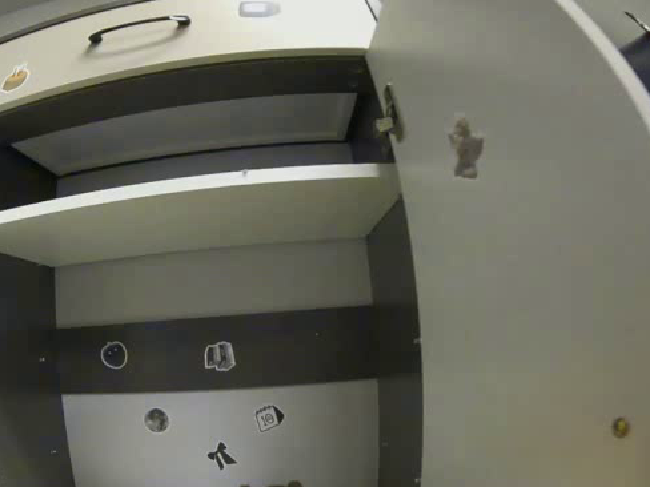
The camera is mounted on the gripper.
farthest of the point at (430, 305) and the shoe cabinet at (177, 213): the shoe cabinet at (177, 213)
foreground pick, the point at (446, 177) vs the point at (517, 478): the point at (517, 478)
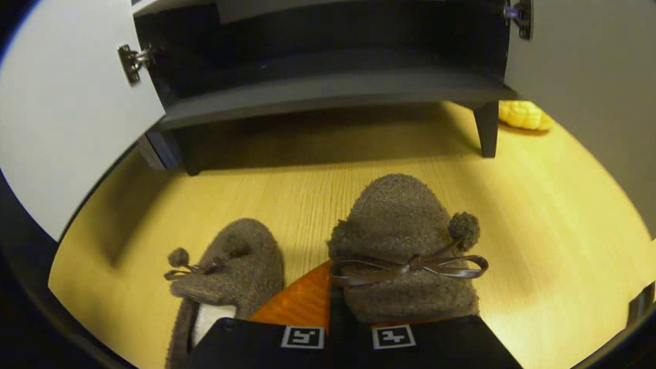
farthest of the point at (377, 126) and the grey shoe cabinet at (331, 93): the point at (377, 126)
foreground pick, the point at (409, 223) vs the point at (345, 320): the point at (345, 320)
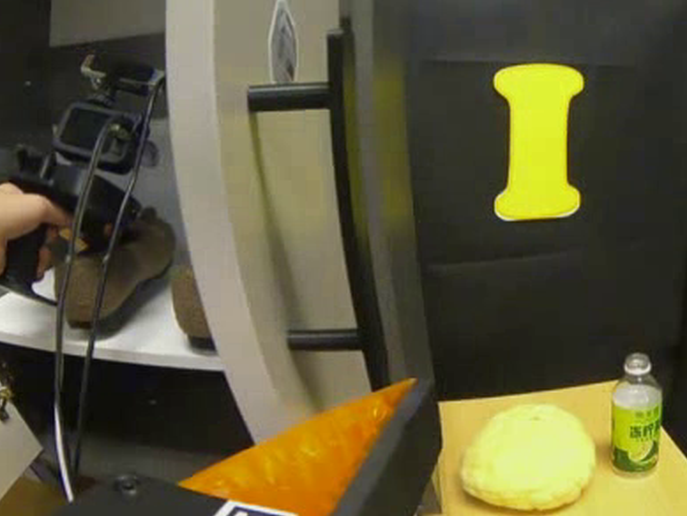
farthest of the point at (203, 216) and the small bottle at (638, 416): the small bottle at (638, 416)
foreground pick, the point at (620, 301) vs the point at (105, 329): the point at (105, 329)
